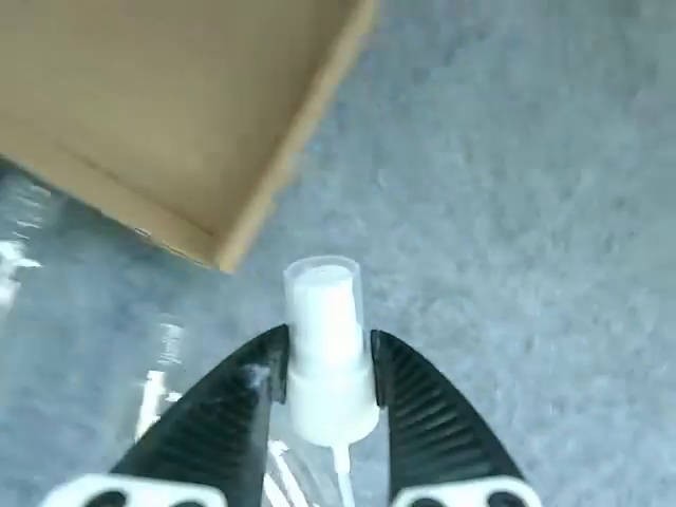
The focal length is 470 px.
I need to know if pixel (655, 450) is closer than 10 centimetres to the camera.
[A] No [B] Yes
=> [A] No
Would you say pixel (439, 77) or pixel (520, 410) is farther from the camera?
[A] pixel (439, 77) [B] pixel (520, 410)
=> [B] pixel (520, 410)
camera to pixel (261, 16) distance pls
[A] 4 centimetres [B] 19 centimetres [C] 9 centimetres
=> [B] 19 centimetres
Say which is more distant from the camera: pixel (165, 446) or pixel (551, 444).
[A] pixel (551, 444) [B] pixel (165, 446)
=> [A] pixel (551, 444)
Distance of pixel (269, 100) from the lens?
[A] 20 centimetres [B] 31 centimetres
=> [A] 20 centimetres
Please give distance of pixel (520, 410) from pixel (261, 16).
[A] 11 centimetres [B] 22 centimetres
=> [B] 22 centimetres
